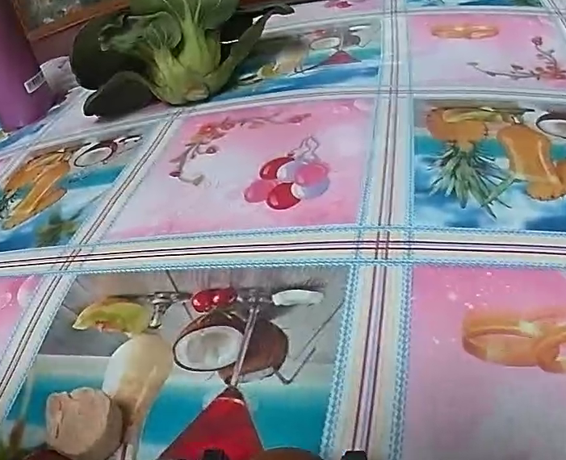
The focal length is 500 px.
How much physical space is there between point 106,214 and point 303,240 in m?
0.115

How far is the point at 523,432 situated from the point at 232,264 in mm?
123

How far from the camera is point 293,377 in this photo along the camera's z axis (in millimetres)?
148

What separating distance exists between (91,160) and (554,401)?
29.5 cm

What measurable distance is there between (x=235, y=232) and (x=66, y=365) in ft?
0.289

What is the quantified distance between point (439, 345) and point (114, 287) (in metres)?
0.132

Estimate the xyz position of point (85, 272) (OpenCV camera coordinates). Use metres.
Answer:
(-0.090, 0.017, 0.213)

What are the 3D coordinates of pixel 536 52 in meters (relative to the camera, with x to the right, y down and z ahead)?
(0.182, -0.140, 0.318)

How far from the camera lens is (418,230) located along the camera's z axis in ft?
0.616

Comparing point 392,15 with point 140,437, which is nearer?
point 140,437

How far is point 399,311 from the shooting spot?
6.25 inches

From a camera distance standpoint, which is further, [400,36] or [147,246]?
[400,36]

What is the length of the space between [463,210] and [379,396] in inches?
3.65

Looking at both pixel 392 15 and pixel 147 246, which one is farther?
pixel 392 15

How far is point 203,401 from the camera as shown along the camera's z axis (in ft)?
0.483

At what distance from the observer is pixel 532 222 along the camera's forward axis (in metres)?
0.181

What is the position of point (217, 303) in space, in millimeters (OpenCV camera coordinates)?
(-24, 27, 179)

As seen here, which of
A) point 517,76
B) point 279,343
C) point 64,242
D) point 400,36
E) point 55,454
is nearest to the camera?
point 55,454

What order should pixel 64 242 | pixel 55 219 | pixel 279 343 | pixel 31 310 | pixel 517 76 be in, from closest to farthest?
pixel 279 343 < pixel 31 310 < pixel 64 242 < pixel 55 219 < pixel 517 76

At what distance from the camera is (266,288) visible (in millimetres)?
180

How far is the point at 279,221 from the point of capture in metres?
0.210

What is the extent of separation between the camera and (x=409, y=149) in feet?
0.774

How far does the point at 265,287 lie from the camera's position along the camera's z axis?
18.0cm
